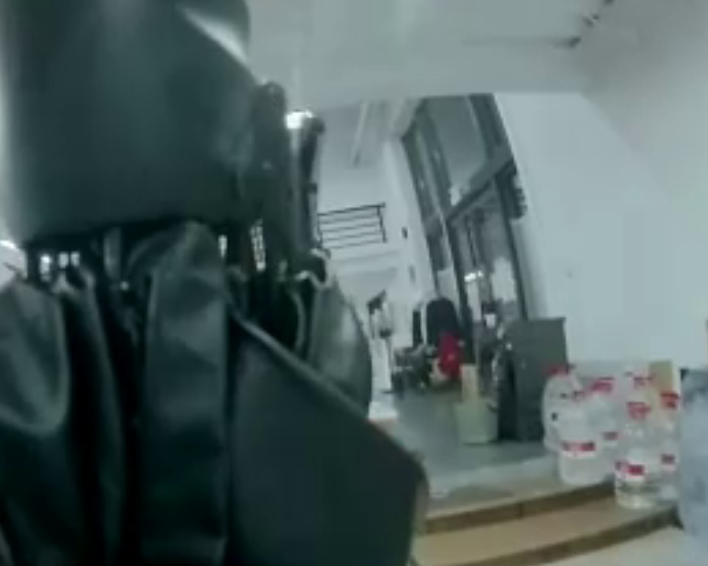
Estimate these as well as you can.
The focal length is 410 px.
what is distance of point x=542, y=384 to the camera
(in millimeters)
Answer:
3036 mm
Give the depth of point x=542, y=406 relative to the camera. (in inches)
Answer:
112.0 in
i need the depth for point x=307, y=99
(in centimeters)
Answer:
272.9 cm
